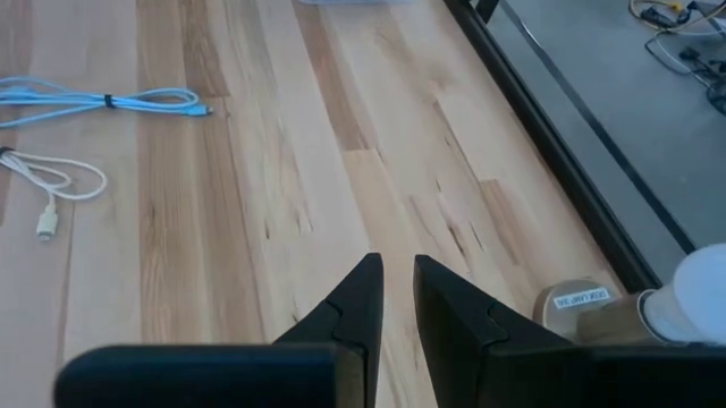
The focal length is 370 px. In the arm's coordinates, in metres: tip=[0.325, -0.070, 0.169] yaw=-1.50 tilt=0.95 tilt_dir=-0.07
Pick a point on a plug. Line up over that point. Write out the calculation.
Plug: at (47, 228)
Spot straight below the gripper: (327, 371)
Gap right in the picture ≈ -0.210 m
Gap up in the picture ≈ 0.087 m
Picture right, in the arm's axes = (cos(yaw), sin(yaw)) = (cos(-1.50), sin(-1.50)) = (0.071, -0.997)
Picture up, in the arm's axes = (-sin(yaw), cos(yaw)) = (0.997, 0.071)
Move = gap right × picture right + gap up × picture up = -0.210 × (0.071, -0.997) + 0.087 × (0.997, 0.071) = (0.072, 0.216) m
New position = tip + move = (0.325, -0.070) + (0.072, 0.216) = (0.397, 0.146) m
Distance to move = √(0.072² + 0.216²) = 0.228 m
Lined up before moving (within 0.02 m)? 0.228 ≥ 0.02, so no
